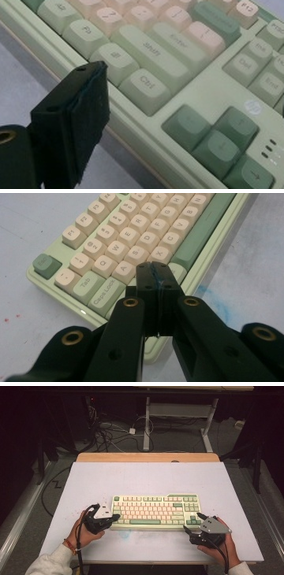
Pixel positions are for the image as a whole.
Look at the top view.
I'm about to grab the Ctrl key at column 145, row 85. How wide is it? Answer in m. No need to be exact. 0.02
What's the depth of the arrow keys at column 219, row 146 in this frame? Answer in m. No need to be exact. 0.13
